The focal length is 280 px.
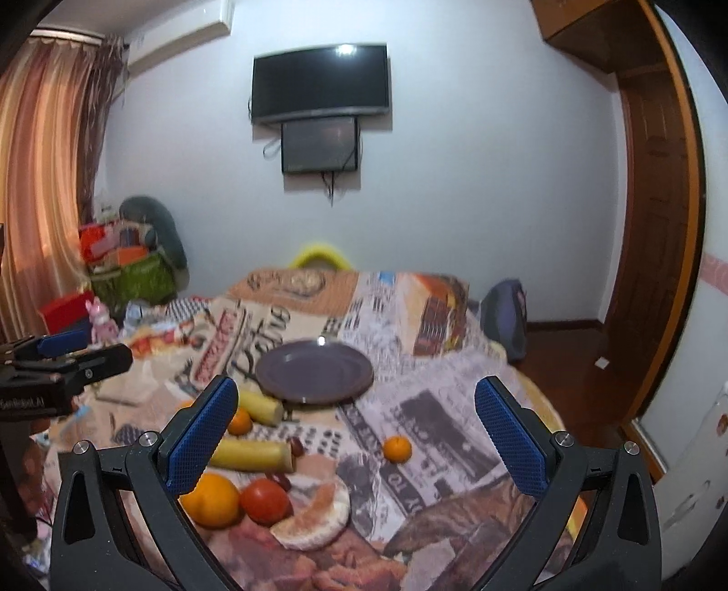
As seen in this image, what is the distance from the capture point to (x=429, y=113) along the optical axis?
1.215 metres

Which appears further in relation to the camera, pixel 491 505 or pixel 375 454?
pixel 375 454

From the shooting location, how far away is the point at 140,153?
1.285 meters

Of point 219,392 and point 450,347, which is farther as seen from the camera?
point 450,347

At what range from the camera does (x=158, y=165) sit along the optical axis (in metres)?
1.330

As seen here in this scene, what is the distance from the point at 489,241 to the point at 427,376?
128.6 cm

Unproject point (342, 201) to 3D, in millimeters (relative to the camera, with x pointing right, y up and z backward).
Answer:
(-71, 529, -1424)

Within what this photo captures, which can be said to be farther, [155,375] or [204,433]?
[155,375]

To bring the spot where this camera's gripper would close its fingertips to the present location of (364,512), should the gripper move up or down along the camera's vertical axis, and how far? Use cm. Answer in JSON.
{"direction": "down", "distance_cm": 18.4}

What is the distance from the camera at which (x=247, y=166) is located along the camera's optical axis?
53.54 inches

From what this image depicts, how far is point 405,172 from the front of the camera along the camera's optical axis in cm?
134.8

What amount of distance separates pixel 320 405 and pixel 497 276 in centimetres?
148.6

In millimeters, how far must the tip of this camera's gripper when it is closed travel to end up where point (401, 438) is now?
226

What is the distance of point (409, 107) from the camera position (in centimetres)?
121.0

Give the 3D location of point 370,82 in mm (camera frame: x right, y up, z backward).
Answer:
(73, 1114, -1114)

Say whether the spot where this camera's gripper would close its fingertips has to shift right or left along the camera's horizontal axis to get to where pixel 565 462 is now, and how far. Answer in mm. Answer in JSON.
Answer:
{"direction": "right", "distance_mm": 58}

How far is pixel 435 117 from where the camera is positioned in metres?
1.221

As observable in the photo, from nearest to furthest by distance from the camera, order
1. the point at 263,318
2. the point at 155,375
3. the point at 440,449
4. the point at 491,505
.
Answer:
1. the point at 491,505
2. the point at 440,449
3. the point at 155,375
4. the point at 263,318

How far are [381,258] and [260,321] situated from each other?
1011 mm

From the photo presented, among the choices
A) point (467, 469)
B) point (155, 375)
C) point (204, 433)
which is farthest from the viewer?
point (155, 375)

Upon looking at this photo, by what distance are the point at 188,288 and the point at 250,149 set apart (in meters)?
0.976

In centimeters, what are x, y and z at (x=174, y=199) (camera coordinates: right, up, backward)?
(-114.1, 63.7, -141.8)

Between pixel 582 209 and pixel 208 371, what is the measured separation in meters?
2.084

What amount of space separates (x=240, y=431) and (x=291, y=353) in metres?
0.195

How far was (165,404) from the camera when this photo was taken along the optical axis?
0.341m

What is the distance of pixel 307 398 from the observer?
1.223 feet

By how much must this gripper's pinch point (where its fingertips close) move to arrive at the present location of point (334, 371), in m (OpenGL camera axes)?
(-0.037, -0.081, -0.330)
